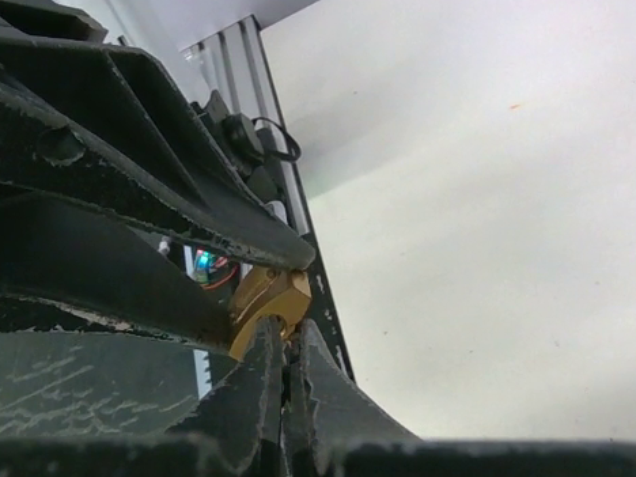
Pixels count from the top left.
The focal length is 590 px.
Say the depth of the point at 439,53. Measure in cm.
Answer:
59.4 cm
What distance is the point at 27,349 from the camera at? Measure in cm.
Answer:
58.6 cm
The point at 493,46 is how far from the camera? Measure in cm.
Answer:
57.1 cm
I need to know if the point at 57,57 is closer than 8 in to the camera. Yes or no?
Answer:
Yes
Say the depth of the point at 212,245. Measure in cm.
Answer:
14.8 cm
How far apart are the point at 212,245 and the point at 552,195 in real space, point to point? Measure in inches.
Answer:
15.1 in
